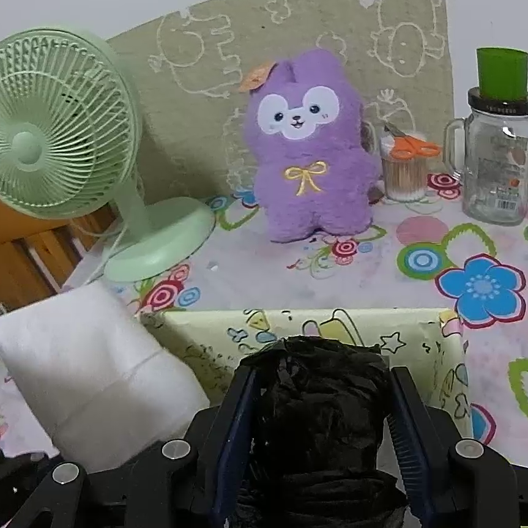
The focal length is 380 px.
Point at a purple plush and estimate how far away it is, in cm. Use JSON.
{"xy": [316, 176], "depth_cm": 38.1}
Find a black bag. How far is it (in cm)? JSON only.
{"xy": [316, 501], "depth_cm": 8.5}
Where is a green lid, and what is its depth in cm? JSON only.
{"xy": [502, 68], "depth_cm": 28.3}
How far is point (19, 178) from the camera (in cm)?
28.4
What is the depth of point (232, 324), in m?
0.21
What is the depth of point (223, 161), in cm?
52.1
